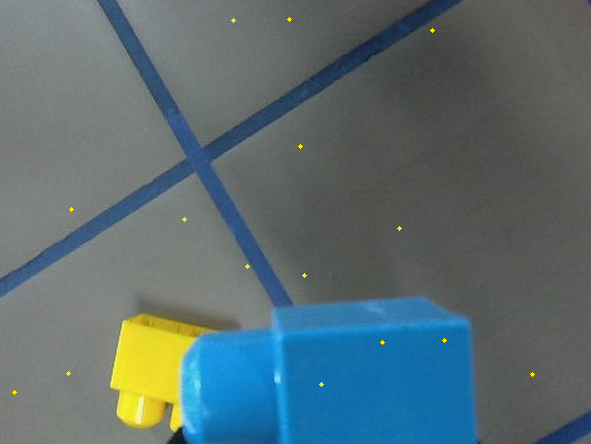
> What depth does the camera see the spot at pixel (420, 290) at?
34.1 cm
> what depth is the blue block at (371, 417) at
11.2 cm
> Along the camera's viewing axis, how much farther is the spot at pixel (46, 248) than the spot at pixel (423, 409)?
24.7 cm
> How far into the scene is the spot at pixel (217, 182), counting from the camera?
35.3 cm
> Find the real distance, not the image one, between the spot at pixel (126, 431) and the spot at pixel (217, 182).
15.8 cm
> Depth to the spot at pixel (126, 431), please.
35.0 cm
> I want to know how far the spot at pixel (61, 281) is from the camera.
35.8 cm
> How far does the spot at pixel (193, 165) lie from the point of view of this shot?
35.5 cm
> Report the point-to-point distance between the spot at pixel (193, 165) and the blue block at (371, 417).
26.3 cm
